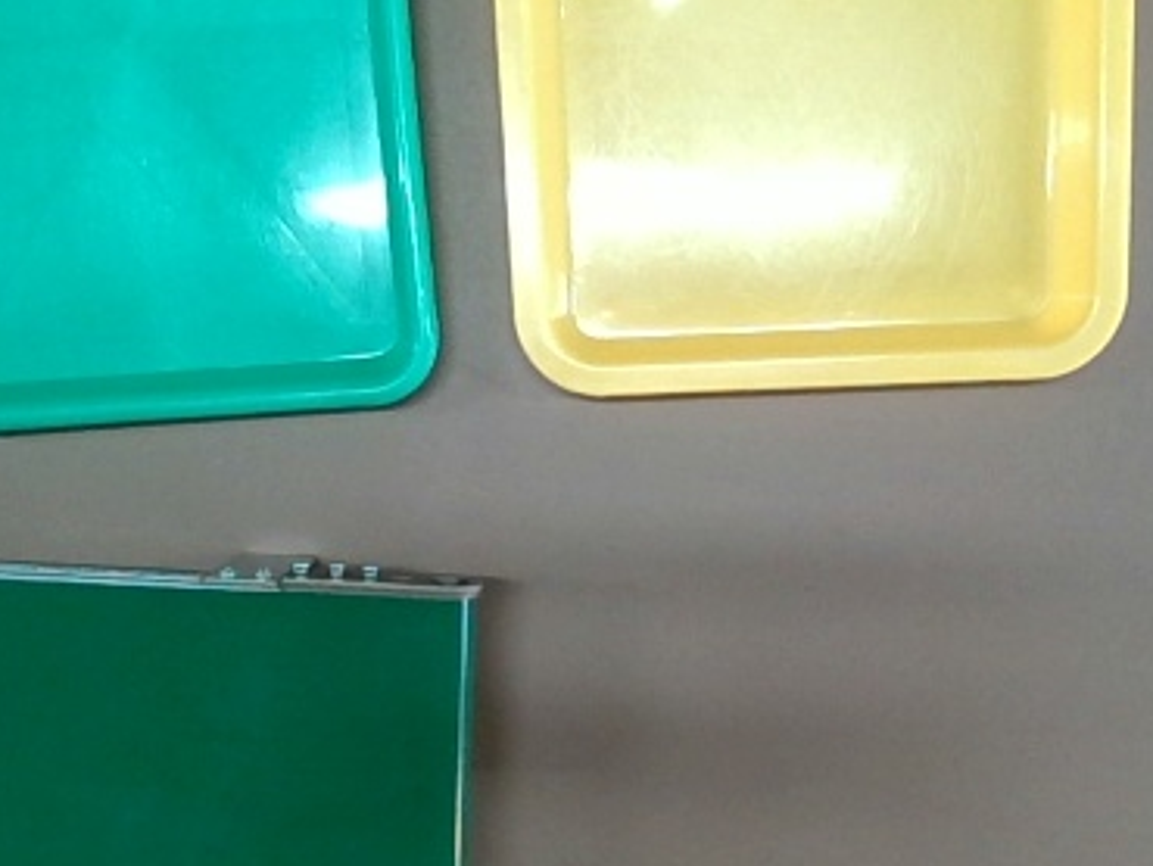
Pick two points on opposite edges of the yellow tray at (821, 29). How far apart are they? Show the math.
Actual span ≈ 26.3 cm
Edge pixels: (506, 95), (1129, 95)
Span in the image = 1129 − 506 = 623 px
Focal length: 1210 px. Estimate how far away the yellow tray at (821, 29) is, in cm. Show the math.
Distance = focal length × actual span ÷ span in the image = 1210 × 26.3 ÷ 623 = 51.1 cm
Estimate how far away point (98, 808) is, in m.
0.512
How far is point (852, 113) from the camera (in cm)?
52.9
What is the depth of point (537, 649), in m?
0.570
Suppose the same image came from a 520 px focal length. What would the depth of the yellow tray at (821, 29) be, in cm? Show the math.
Distance = focal length × actual span ÷ span in the image = 520 × 26.3 ÷ 623 = 22.0 cm
